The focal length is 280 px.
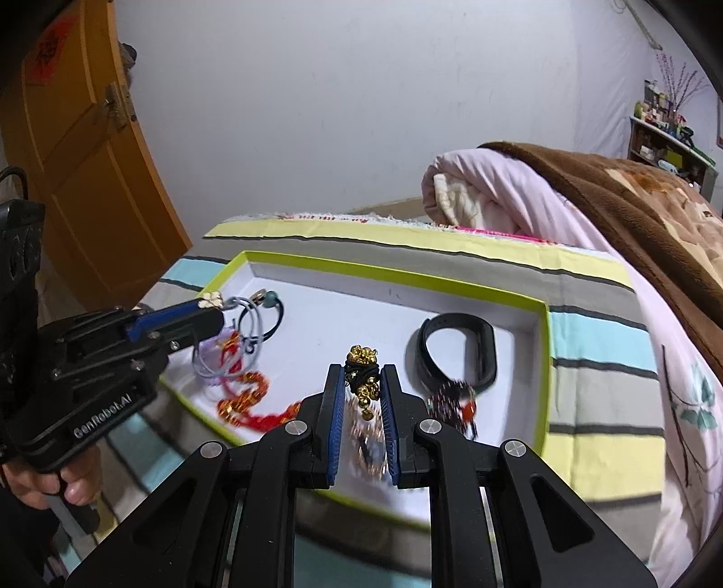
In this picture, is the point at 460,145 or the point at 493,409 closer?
the point at 493,409

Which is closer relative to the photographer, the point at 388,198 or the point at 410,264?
the point at 410,264

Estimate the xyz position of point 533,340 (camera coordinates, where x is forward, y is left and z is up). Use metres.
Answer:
(0.172, -0.126, -0.026)

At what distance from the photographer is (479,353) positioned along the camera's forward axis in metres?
0.169

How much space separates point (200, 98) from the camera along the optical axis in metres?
0.756

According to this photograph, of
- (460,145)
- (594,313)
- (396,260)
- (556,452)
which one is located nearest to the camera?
(556,452)

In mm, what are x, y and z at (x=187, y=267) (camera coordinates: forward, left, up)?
(337, 242, 52)

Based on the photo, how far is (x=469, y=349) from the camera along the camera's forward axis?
0.609 ft

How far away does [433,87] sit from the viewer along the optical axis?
881 mm

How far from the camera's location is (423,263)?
0.848 feet

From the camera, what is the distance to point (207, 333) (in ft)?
0.502

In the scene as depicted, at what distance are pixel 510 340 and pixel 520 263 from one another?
0.095m

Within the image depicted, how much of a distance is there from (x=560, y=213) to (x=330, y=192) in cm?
103.2

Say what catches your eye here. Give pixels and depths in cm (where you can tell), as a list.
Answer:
- black wristband (457, 353): 18.7 cm
- orange door (77, 149)
- lime-green box (544, 343): 14.8 cm

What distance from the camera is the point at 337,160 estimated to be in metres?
1.084

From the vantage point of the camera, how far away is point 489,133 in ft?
3.402

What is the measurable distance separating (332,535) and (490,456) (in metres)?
0.113

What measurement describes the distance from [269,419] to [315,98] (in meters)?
1.144
